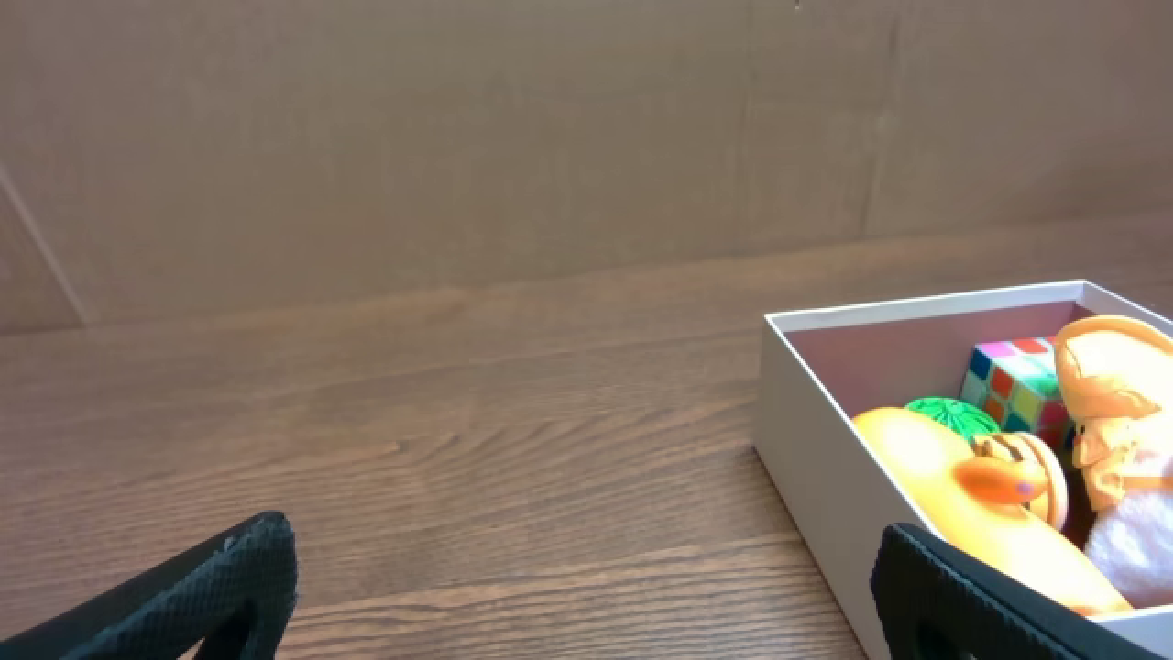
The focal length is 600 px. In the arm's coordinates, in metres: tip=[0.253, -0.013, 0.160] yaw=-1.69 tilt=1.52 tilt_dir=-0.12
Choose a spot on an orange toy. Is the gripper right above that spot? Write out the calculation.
Orange toy: pixel (992, 514)
Spot straight below the gripper: below the image
Offset right in the image ≈ 0.152 m
Offset up in the image ≈ 0.100 m
Image right, in the arm's axes = (cos(yaw), sin(yaw)) = (cos(-1.69), sin(-1.69)) = (-0.119, -0.993)
Image up, in the arm's axes = (-sin(yaw), cos(yaw)) = (0.993, -0.119)
Move = offset right × image right + offset up × image up = 0.152 × (-0.119, -0.993) + 0.100 × (0.993, -0.119) = (0.081, -0.163) m
Goal = tip + move = (0.253, -0.013) + (0.081, -0.163) = (0.334, -0.176) m
Length of the move = √(0.081² + (-0.163)²) = 0.182 m
Lined up (within 0.02 m)? 0.182 ≥ 0.02, so no
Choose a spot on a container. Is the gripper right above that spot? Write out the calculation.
Container: pixel (820, 440)
Spot straight below the gripper: below the image
Offset right in the image ≈ 0.100 m
Offset up in the image ≈ 0.146 m
Image right, in the arm's axes = (cos(yaw), sin(yaw)) = (cos(-1.69), sin(-1.69)) = (-0.119, -0.993)
Image up, in the arm's axes = (-sin(yaw), cos(yaw)) = (0.993, -0.119)
Move = offset right × image right + offset up × image up = 0.100 × (-0.119, -0.993) + 0.146 × (0.993, -0.119) = (0.133, -0.117) m
Goal = tip + move = (0.253, -0.013) + (0.133, -0.117) = (0.386, -0.130) m
Length of the move = √(0.133² + (-0.117)²) = 0.177 m
Lined up (within 0.02 m)? 0.177 ≥ 0.02, so no
